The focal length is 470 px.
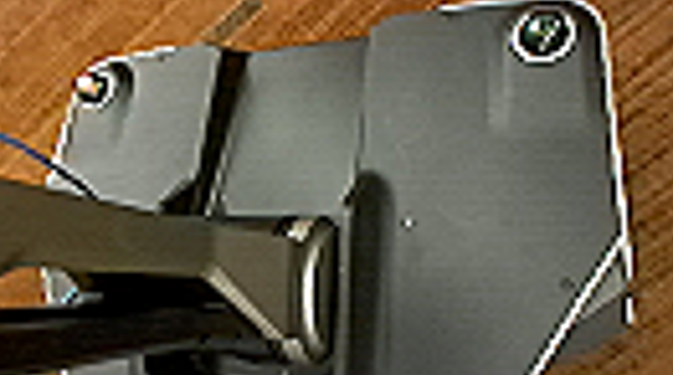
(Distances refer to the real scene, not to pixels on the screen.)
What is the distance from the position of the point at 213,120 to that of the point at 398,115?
23.0 centimetres

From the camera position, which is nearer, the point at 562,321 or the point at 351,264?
the point at 562,321

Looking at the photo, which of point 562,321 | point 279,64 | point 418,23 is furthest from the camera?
point 279,64

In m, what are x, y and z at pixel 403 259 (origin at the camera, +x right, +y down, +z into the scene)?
(0.060, 0.064, 0.410)

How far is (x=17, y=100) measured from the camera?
1.021 m

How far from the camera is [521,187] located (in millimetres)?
400

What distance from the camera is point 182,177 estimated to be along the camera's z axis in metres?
0.534

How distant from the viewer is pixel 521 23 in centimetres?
43.6

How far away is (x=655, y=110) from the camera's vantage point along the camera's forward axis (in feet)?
1.947

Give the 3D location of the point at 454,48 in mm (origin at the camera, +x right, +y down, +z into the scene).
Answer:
(117, -137, 456)

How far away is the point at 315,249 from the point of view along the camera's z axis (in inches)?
14.74

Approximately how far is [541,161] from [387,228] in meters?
0.149

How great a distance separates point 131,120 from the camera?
0.592m

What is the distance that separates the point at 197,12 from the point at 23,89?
0.446 metres

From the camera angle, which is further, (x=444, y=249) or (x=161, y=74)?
(x=161, y=74)

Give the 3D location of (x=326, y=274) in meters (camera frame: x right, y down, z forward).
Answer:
(-0.008, 0.073, 0.384)

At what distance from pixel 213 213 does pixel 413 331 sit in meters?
0.266

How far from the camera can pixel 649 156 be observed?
58.6cm

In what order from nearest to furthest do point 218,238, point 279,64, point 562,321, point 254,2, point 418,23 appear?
point 218,238 < point 562,321 < point 418,23 < point 279,64 < point 254,2

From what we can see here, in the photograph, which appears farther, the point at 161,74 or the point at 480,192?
the point at 161,74

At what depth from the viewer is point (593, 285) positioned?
357 millimetres

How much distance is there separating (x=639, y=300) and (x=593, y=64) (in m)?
0.350

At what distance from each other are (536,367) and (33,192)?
0.346m
